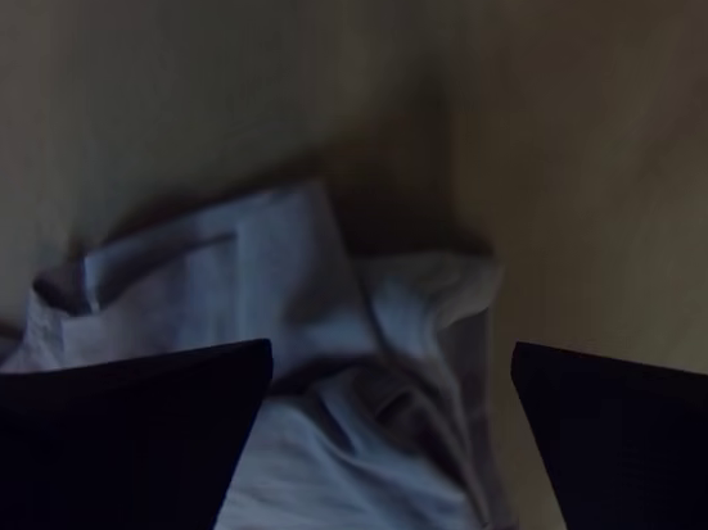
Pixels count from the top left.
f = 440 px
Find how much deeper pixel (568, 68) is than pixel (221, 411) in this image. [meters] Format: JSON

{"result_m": 0.041}

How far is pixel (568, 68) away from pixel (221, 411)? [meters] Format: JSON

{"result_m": 0.146}

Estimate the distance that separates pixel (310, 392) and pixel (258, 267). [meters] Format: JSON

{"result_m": 0.041}

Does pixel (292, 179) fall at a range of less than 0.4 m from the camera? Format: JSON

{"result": true}

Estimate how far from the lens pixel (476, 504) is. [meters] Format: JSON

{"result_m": 0.130}

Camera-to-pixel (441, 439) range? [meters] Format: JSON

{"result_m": 0.127}

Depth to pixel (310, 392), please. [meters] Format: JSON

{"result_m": 0.128}

